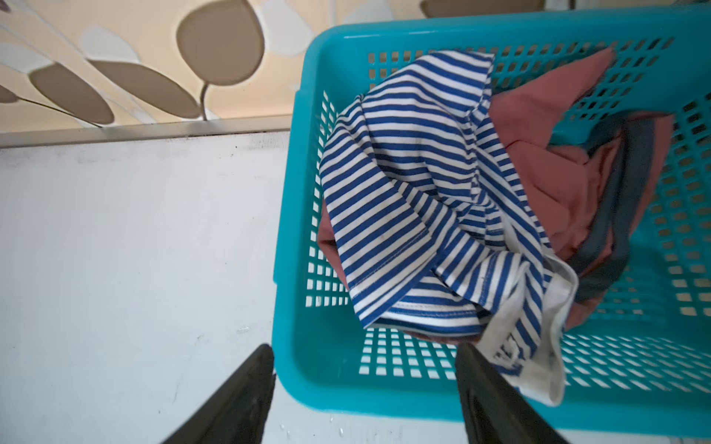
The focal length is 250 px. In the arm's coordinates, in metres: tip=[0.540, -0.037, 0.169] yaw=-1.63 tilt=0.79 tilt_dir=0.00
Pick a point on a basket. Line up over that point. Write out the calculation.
Basket: at (461, 27)
Spot straight below the gripper: (368, 329)
Offset right in the image ≈ 0.080 m
Offset up in the image ≈ 0.216 m
Image right, in the arm's axes = (cos(yaw), sin(yaw)) = (cos(-1.63), sin(-1.63)) = (-0.059, -0.998)
Image up, in the arm's axes = (-sin(yaw), cos(yaw)) = (0.998, -0.059)
Move = offset right × image right + offset up × image up = 0.080 × (-0.059, -0.998) + 0.216 × (0.998, -0.059) = (0.211, -0.093) m
New position = tip + move = (0.540, -0.037) + (0.211, -0.093) = (0.751, -0.130) m
Length of the move = √(0.211² + (-0.093)²) = 0.231 m
Lined up to begin with (within 0.02 m)? 0.231 ≥ 0.02, so no
